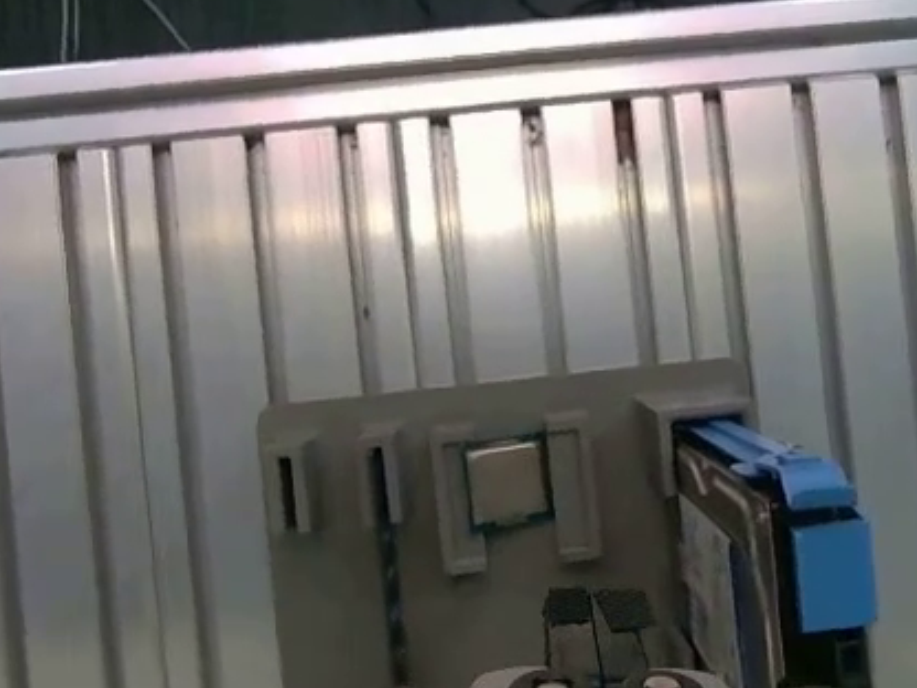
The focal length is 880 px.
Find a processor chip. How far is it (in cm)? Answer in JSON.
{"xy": [503, 486], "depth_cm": 35.8}
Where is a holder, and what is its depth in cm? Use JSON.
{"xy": [342, 682], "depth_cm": 36.0}
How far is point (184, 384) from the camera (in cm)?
37.7
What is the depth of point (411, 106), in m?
0.379
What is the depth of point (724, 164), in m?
0.389
